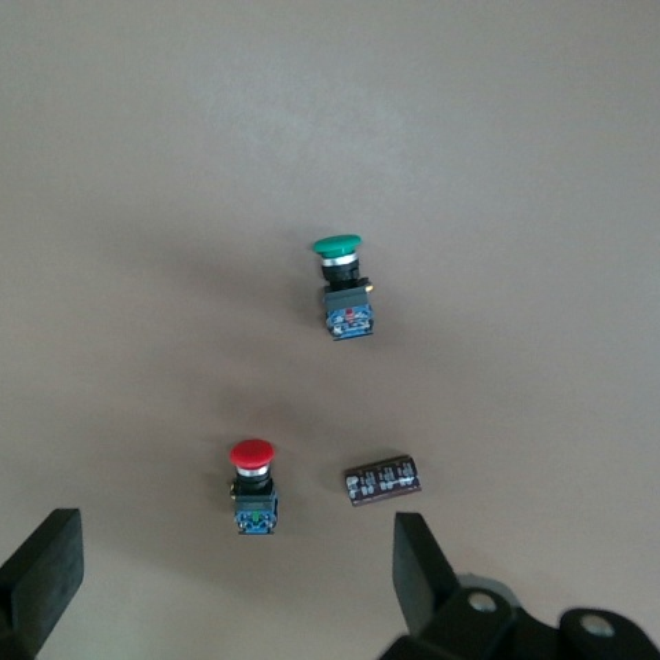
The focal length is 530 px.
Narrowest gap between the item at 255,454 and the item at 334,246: 170 mm
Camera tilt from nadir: 14 deg
